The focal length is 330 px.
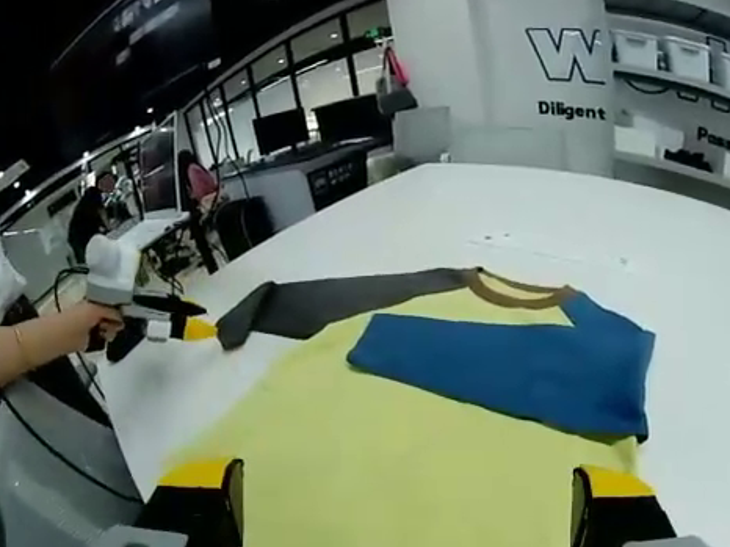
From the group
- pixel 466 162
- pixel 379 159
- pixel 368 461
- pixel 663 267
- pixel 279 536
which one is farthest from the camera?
pixel 379 159

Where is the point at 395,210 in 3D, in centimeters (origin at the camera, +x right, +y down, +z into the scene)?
(6.7, -14.2, 73.4)

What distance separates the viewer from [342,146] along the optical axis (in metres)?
2.458

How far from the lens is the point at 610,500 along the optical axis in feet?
0.186

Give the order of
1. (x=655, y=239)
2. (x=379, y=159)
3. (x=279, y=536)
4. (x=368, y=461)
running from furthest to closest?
(x=379, y=159) → (x=655, y=239) → (x=368, y=461) → (x=279, y=536)

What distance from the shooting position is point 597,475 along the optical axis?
0.229 feet

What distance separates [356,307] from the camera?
414 mm

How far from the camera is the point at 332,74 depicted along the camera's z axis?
3.652 metres

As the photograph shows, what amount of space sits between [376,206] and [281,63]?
14.813 ft

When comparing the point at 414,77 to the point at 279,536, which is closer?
the point at 279,536

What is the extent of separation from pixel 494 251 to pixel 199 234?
30.92 inches

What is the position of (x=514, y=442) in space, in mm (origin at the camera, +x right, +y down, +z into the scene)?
(112, 126, 207)

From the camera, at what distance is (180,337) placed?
0.351 m

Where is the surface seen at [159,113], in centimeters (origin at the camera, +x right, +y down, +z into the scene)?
(-401.6, -320.2, 495.5)

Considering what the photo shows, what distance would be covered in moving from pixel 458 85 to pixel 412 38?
584 millimetres

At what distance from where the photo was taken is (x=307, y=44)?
3.607m

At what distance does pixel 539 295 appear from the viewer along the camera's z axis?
0.358 metres

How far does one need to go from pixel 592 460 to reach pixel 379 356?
0.721 ft

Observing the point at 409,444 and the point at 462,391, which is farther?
the point at 462,391

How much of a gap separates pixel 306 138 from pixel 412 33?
4.615 feet

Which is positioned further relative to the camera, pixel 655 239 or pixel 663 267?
pixel 655 239

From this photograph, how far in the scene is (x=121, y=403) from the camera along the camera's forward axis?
350mm

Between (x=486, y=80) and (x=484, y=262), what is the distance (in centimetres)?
237.5
